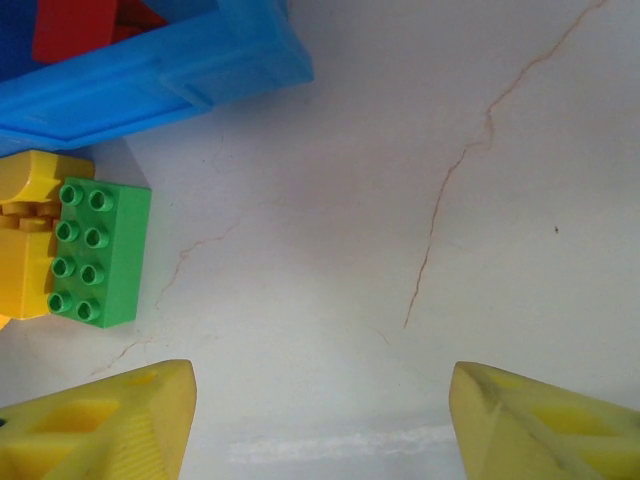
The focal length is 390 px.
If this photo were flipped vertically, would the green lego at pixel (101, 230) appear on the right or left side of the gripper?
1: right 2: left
2
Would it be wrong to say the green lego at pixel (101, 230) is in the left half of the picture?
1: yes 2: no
2
